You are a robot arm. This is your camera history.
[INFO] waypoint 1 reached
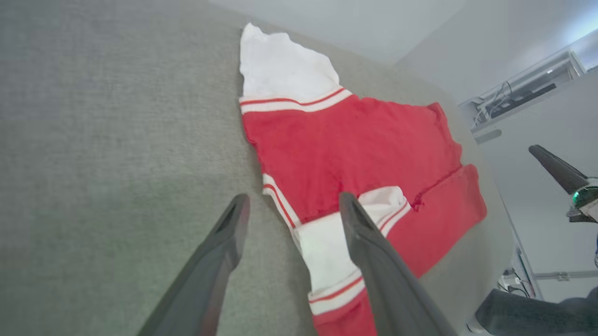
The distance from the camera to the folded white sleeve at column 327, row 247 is 189 mm.
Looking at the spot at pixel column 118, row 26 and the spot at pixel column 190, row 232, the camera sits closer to the spot at pixel column 190, row 232.
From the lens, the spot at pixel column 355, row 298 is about 179 mm away.
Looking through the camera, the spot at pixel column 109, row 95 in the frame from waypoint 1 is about 173 mm away.
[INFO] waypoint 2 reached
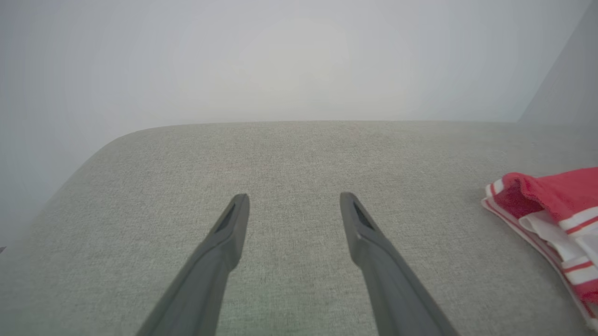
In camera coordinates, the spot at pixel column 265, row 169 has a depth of 279 mm.
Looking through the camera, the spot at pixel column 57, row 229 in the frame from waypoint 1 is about 129 mm away.
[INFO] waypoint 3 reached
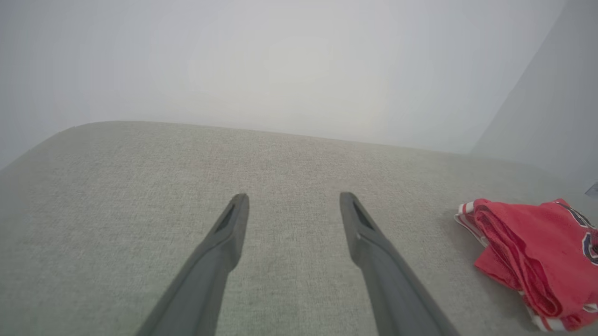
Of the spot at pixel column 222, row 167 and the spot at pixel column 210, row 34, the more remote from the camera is the spot at pixel column 210, row 34.
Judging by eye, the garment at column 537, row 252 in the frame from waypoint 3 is 202 mm from the camera.
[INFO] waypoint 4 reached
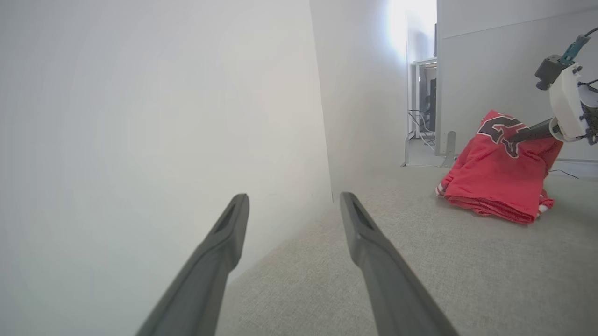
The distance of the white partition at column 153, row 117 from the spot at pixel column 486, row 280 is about 452 mm.
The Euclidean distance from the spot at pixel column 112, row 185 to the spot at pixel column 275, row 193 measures 302 mm.
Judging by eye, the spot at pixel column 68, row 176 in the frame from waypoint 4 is 259 mm from the camera.
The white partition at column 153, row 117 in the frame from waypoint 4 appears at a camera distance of 325 mm.
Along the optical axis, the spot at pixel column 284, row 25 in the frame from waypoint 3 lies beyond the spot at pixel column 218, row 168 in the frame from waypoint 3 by 177 mm.
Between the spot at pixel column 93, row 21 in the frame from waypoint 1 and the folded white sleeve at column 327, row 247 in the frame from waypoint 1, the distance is 288 mm.
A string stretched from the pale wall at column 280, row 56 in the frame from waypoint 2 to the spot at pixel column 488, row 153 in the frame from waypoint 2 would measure 413 mm.
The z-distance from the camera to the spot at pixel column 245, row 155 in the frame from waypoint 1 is 208 mm.
